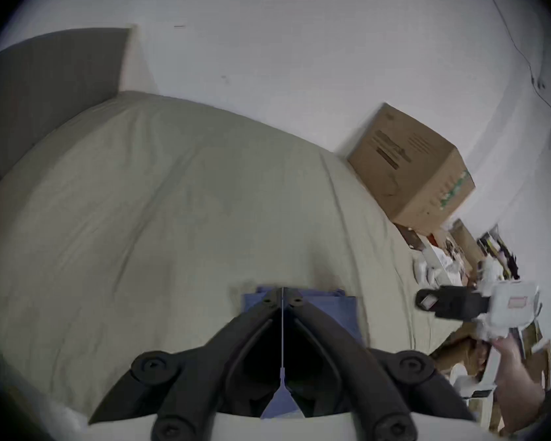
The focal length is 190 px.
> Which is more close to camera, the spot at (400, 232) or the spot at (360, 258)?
The spot at (360, 258), it seems.
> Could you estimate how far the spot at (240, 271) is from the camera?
The camera is 31.4 cm from the spot at (240, 271).
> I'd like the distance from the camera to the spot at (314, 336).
The spot at (314, 336) sits about 6.5 cm away.
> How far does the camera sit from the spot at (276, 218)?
About 45.0 cm.
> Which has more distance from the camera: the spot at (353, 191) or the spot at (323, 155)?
The spot at (323, 155), it's more distant.
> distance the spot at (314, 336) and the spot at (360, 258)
Straight line: 47.6 cm.
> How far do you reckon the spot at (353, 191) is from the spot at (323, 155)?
Roughly 31.0 cm.
